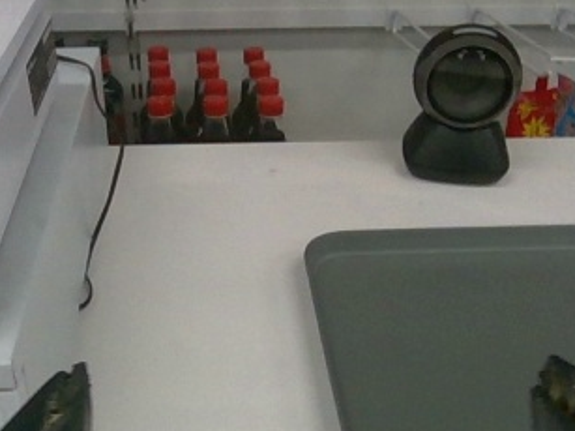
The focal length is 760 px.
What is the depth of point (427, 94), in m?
0.66
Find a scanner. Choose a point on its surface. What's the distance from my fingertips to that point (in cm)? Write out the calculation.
Where the fingertips would meet: at (305, 392), depth: about 10.0 cm
Scanner: at (463, 102), depth: about 66.1 cm
Ahead = object depth - fingertip depth = 66.1 - 10.0 = 56.1 cm
Right of the fingertips: about 18.7 cm
Down from the fingertips: about -12.7 cm
Distance = sqrt(ahead^2 + right^2 + down^2) = sqrt(56.1^2 + 18.7^2 + (-12.7)^2) = 60.5 cm
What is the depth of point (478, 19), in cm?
113.8
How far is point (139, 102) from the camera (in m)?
1.15
